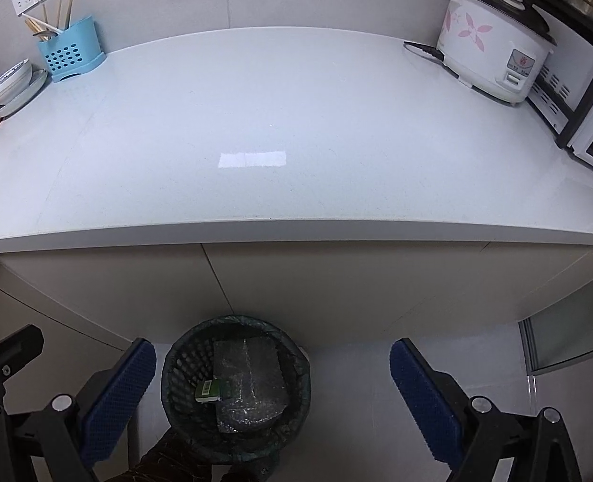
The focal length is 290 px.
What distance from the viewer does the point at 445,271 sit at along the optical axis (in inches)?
16.90

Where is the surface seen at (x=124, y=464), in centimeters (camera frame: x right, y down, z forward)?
(-56.6, 74.5, 63.5)

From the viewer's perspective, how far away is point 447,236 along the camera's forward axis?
0.297 metres

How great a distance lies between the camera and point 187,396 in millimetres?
492

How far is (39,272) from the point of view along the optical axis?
370 mm

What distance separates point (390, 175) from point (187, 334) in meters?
0.455

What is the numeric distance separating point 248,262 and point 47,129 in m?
0.449

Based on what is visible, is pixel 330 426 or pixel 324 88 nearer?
pixel 324 88

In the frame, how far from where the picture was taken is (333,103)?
368 millimetres

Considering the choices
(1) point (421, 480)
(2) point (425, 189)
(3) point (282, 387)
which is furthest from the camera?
(1) point (421, 480)

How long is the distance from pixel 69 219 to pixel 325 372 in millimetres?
926

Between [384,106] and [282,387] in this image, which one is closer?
[384,106]

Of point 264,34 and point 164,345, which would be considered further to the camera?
point 164,345

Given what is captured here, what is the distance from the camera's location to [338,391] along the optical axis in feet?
3.022

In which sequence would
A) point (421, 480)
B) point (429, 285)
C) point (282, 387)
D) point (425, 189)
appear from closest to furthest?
point (425, 189)
point (429, 285)
point (282, 387)
point (421, 480)

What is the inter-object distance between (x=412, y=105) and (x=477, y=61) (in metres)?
0.222

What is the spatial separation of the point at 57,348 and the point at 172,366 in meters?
0.324

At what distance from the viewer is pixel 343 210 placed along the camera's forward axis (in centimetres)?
27.4

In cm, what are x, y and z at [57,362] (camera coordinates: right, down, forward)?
(-56.0, 27.7, 46.9)

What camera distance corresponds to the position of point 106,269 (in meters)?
0.379

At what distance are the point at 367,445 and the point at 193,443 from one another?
70.2 centimetres

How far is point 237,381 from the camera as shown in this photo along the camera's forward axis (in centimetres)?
57.5

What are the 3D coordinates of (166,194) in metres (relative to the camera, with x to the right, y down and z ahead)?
(-0.131, -0.049, 0.275)
